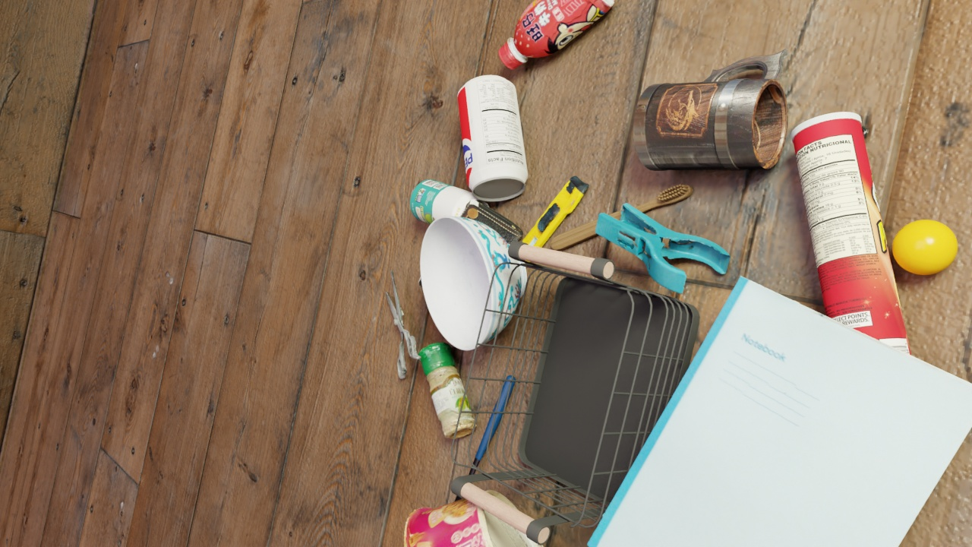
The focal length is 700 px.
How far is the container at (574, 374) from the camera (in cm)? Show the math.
Opposite edges: (610, 263), (488, 511)
Actual span across the view ~ 25.8 cm
Apparent span = sqrt((610 - 488)**2 + (511 - 263)**2) = 276 px
Depth = focal length * actual span / apparent span = 700 * 25.8 / 276 = 65.4 cm
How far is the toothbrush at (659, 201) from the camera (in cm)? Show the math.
Opposite edges: (549, 246), (691, 187)
Actual span across the view ~ 15.6 cm
Apparent span = sqrt((691 - 549)**2 + (246 - 187)**2) = 154 px
Depth = focal length * actual span / apparent span = 700 * 15.6 / 154 = 70.9 cm
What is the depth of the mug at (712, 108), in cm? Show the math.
Opposite edges: (634, 113), (786, 112)
Actual span across the view ~ 13.6 cm
Apparent span = sqrt((786 - 634)**2 + (113 - 112)**2) = 152 px
Depth = focal length * actual span / apparent span = 700 * 13.6 / 152 = 62.6 cm
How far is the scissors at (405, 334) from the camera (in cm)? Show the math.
Opposite edges: (390, 273), (405, 377)
Actual span across the view ~ 13.3 cm
Apparent span = sqrt((405 - 390)**2 + (377 - 273)**2) = 105 px
Depth = focal length * actual span / apparent span = 700 * 13.3 / 105 = 88.7 cm
